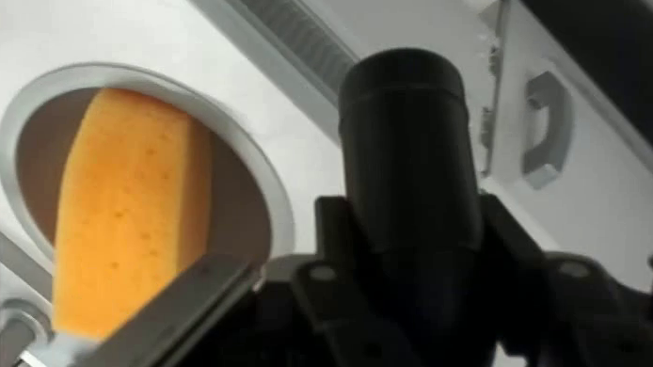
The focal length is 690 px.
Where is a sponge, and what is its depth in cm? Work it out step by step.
Pixel: (131, 235)
Edges: (58, 209), (208, 224)
Size in pixels = sqrt((208 - 58)^2 + (224 - 209)^2) = 151 px
Actual size: about 6.6 cm
Distance from the camera = focal length * actual size / size in pixels = 690 * 6.6 / 151 = 30.2 cm
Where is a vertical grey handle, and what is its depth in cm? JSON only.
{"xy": [549, 97], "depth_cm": 47.2}
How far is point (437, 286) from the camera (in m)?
0.13
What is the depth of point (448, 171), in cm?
14.5
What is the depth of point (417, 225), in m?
0.14
